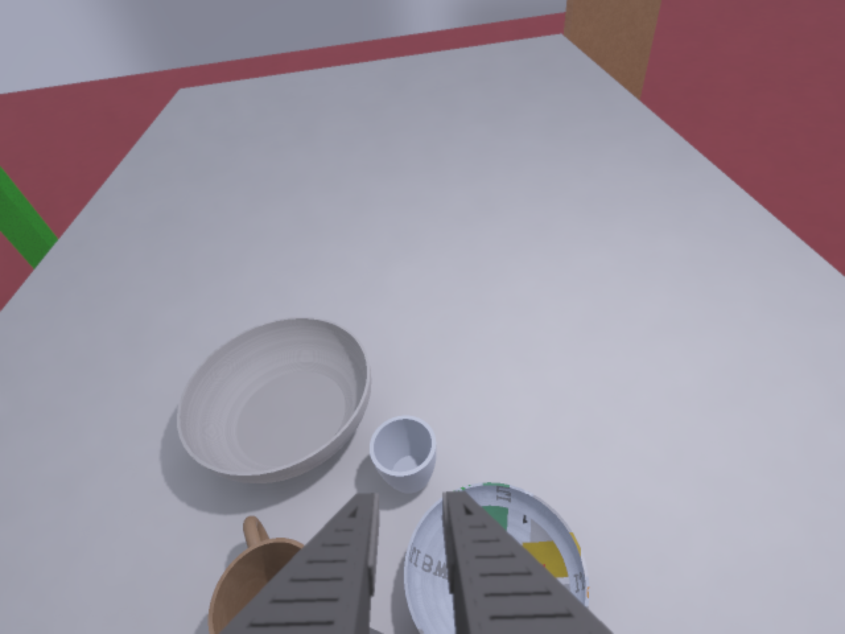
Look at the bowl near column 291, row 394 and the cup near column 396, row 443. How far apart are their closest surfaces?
2.0 cm.
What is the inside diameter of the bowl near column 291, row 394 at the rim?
17.6 cm.
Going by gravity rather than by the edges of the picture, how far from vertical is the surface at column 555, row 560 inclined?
48°.
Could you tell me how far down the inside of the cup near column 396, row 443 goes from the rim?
5.0 cm.
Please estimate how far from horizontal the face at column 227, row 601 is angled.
89°.
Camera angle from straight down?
45°.
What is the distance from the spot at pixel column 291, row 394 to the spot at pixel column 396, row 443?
13.9 cm.
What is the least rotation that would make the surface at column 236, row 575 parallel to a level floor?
89°.
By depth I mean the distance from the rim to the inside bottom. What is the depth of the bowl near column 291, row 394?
5.1 cm.
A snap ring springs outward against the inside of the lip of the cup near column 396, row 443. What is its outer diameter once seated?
4.9 cm.
